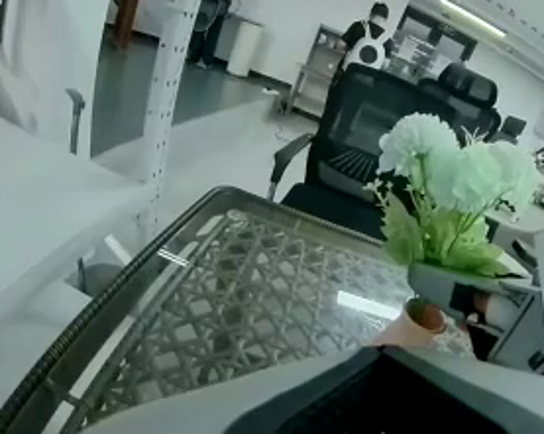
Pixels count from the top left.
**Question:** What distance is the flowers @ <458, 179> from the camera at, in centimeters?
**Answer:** 17

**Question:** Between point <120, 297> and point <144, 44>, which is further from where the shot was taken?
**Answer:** point <144, 44>

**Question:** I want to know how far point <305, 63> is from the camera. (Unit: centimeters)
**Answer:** 360

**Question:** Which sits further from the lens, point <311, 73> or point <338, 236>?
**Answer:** point <311, 73>

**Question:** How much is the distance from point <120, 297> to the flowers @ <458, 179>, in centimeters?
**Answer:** 36

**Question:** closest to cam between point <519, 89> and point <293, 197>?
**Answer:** point <293, 197>

